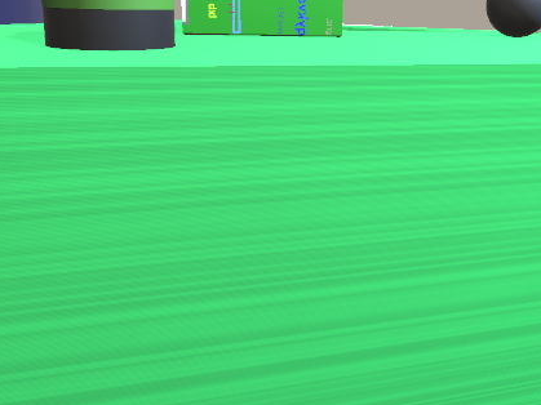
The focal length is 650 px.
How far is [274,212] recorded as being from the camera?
0.723ft

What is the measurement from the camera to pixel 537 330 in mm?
264

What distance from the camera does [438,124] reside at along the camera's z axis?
8.84 inches

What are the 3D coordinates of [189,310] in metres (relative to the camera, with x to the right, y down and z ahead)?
(-0.027, 0.036, 0.224)

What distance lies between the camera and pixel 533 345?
0.871 feet

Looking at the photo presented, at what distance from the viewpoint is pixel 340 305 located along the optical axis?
9.35 inches

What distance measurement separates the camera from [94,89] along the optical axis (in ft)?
0.640

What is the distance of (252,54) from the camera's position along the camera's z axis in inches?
9.47

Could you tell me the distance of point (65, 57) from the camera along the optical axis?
0.219 m

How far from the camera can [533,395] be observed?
0.274 metres
